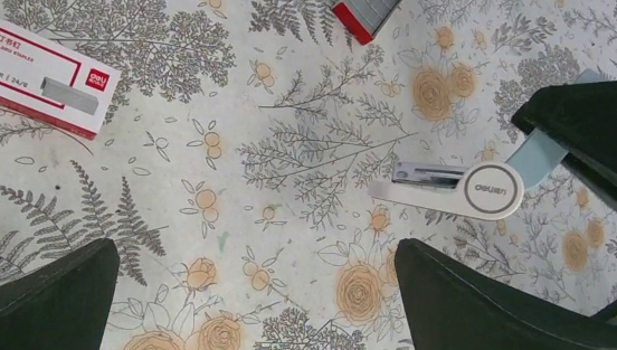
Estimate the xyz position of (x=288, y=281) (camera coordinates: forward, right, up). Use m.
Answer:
(0.306, -0.013, -0.068)

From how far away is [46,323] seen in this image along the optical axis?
94 mm

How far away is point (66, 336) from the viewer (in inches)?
4.10

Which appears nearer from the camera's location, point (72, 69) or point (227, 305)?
point (72, 69)

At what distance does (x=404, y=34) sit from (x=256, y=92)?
0.147m

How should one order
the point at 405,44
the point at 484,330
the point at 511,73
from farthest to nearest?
the point at 511,73 → the point at 405,44 → the point at 484,330

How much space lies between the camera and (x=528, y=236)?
0.442 m

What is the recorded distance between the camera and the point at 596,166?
20.1 centimetres

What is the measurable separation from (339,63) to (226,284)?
0.176 meters

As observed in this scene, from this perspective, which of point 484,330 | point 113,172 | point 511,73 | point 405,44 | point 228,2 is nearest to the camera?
point 484,330

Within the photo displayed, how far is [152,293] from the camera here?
258 millimetres

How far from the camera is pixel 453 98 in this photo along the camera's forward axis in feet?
1.355

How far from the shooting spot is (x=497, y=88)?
446 mm

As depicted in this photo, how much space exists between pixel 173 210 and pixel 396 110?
0.191 metres

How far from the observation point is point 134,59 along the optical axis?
0.271 metres

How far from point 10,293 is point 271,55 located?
255 mm

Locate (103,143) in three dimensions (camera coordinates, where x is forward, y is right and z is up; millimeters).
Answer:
(255, -113, 17)

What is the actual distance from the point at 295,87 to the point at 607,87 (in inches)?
7.19

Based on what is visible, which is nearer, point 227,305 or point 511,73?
point 227,305

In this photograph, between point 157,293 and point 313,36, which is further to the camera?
point 313,36

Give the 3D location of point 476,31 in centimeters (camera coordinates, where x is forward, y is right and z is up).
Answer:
(44.2, 14.8, 12.7)

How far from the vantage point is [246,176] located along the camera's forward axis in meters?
0.299

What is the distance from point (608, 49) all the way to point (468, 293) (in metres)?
0.571
